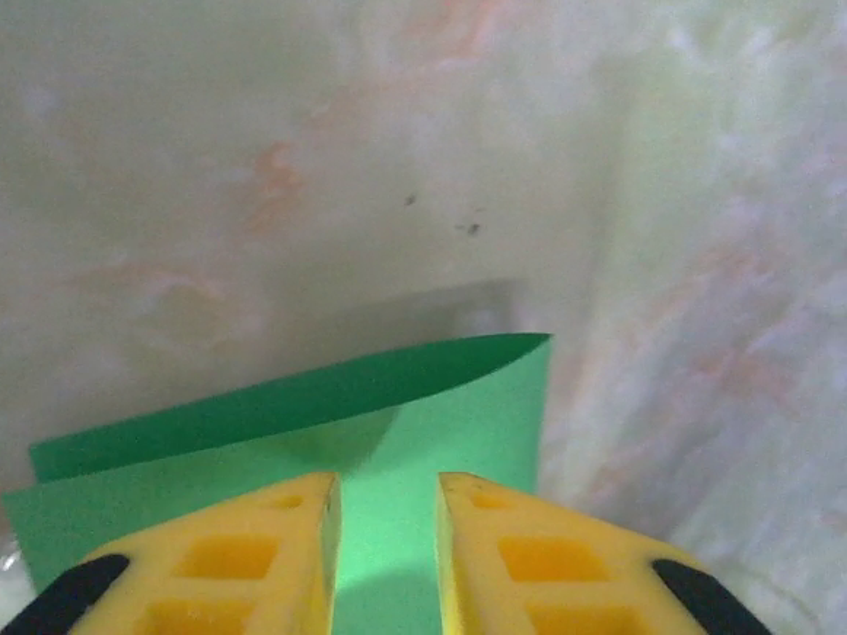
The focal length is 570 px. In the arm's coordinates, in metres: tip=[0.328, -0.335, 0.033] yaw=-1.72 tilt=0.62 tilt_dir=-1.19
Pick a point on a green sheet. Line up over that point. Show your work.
Green sheet: pixel (486, 401)
Where the gripper would land: (358, 439)
Error right in the image ≈ 0.028 m
Error up in the image ≈ 0.002 m
Image right, in the arm's axes = (cos(yaw), sin(yaw)) = (cos(-1.72), sin(-1.72)) = (-0.149, -0.989)
Image up, in the arm's axes = (-sin(yaw), cos(yaw)) = (0.989, -0.149)
Move = error right × image right + error up × image up = 0.028 × (-0.149, -0.989) + 0.002 × (0.989, -0.149) = (-0.002, -0.028) m
Target = tip + move = (0.328, -0.335) + (-0.002, -0.028) = (0.326, -0.363) m
Length of the move = √((-0.002)² + (-0.028)²) = 0.028 m
Lined up to begin with (within 0.02 m)? 0.028 ≥ 0.02, so no
